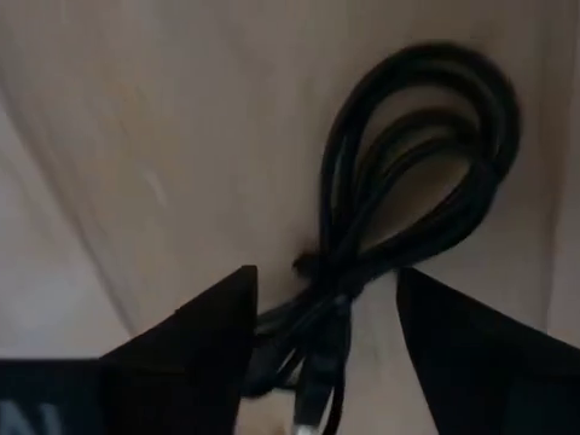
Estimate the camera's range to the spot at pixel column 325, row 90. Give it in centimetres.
10.6 centimetres

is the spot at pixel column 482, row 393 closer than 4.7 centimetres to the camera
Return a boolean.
false

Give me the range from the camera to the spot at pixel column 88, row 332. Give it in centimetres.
17.0 centimetres

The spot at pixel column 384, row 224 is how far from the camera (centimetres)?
11.5 centimetres

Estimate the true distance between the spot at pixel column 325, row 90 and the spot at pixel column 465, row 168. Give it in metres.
0.044 metres

